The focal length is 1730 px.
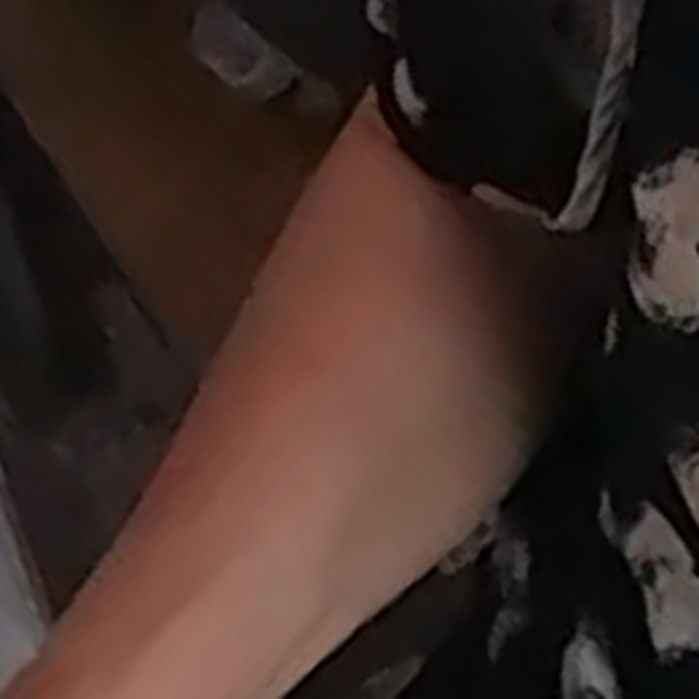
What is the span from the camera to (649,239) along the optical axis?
1.087ft

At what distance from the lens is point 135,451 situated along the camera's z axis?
4.422ft

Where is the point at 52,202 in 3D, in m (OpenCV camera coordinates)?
(-0.219, -0.108, 1.260)

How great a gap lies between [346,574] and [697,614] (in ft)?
0.257

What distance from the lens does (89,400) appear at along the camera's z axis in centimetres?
131.8

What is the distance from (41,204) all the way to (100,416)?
17.6cm

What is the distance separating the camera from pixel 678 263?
324 mm

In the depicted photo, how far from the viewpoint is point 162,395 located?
1367 mm

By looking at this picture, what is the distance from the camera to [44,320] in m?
1.267

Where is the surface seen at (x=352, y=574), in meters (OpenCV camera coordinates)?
(0.000, 0.051, 0.395)

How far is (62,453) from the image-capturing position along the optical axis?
51.42 inches

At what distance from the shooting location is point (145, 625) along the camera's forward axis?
329mm

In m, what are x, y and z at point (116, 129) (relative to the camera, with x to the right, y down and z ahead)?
(-0.148, -0.139, 1.088)

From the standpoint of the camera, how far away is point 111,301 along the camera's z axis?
130.5cm
